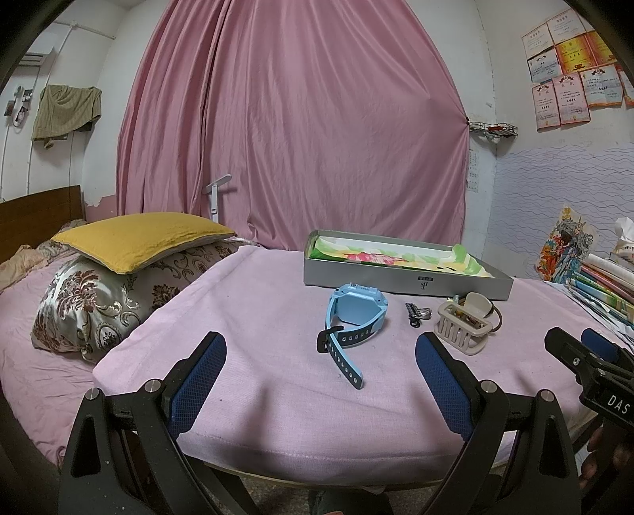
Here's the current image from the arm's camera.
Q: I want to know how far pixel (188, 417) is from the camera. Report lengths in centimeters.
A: In this image, the depth of pixel (188, 417) is roughly 6.6 cm.
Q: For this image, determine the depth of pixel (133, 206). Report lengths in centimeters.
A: Seen from the camera, pixel (133, 206) lies at a depth of 141.9 cm.
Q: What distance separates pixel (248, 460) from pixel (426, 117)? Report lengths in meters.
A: The direct distance between pixel (248, 460) and pixel (426, 117) works out to 1.538 m.
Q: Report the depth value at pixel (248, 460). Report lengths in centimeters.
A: Looking through the camera, pixel (248, 460) is about 9.8 cm away.
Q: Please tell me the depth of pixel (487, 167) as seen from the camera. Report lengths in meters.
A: The camera is separated from pixel (487, 167) by 1.193 m.
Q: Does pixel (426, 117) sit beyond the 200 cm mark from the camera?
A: no
